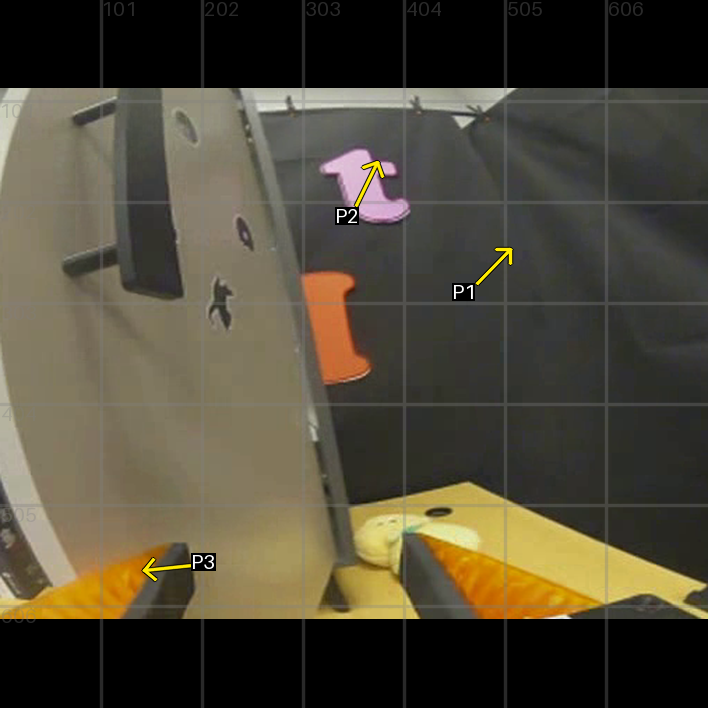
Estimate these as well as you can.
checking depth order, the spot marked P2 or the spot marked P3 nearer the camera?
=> the spot marked P3
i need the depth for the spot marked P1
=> 1174 mm
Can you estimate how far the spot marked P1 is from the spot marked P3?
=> 1236 mm
